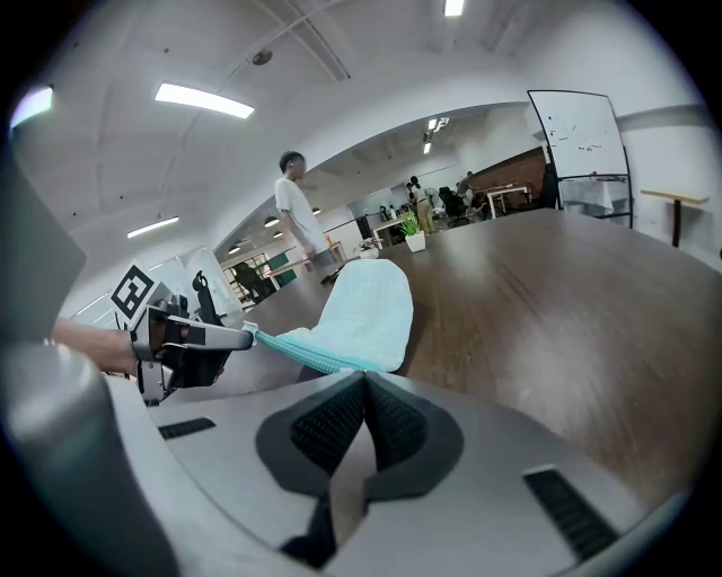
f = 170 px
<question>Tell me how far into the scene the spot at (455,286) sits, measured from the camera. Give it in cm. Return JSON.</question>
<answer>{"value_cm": 23.1}</answer>
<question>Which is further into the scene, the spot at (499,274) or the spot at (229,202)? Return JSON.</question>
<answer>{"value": "spot at (229,202)"}</answer>
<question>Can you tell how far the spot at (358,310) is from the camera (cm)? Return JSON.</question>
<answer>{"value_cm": 21.7}</answer>
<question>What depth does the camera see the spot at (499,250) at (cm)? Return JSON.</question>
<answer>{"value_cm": 27.6}</answer>
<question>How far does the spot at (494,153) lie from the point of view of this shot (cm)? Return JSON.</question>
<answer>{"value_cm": 303.0}</answer>
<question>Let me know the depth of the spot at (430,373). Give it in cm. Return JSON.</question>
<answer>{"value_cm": 12.8}</answer>
